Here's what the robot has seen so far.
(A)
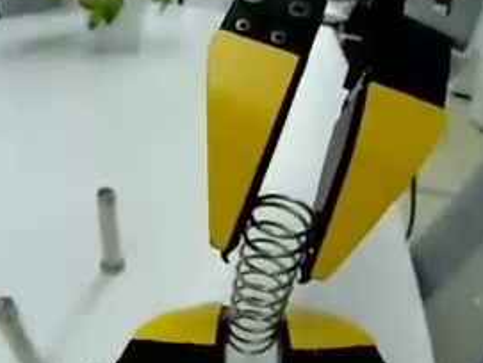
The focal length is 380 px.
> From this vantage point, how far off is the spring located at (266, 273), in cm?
8.9
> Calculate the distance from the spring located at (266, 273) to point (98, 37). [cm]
76.5
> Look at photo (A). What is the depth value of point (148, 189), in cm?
31.9
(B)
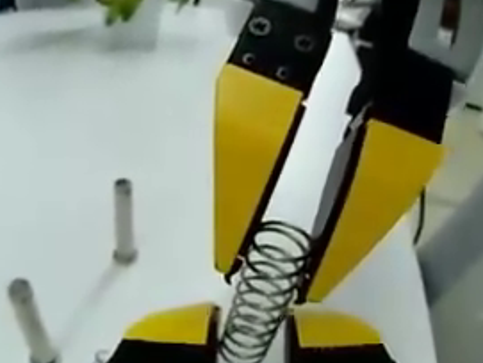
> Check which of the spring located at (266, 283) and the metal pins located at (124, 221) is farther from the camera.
metal pins
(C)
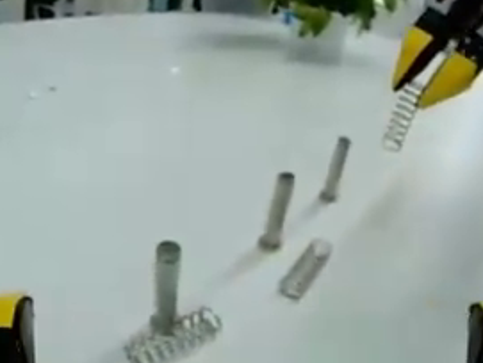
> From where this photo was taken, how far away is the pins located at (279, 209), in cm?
25.0
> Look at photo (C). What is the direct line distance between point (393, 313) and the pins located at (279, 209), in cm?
10.5
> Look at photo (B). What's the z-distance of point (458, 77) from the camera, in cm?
8.8
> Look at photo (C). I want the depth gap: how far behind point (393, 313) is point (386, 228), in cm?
8.3
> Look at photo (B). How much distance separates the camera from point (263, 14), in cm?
8.9
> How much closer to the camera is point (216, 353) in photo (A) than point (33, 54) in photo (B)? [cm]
55.5
